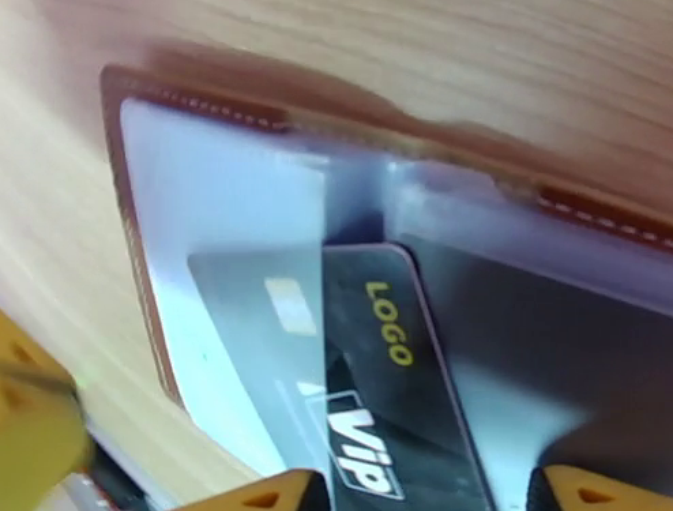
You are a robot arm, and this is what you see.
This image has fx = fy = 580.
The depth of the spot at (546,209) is 73 millimeters.
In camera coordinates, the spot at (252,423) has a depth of 142 millimeters.
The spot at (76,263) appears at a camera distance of 203 millimeters.
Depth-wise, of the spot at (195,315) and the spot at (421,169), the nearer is the spot at (421,169).
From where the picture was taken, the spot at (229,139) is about 102 millimeters away.
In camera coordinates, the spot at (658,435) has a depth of 73 millimeters.
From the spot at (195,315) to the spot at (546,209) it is 92 millimeters.
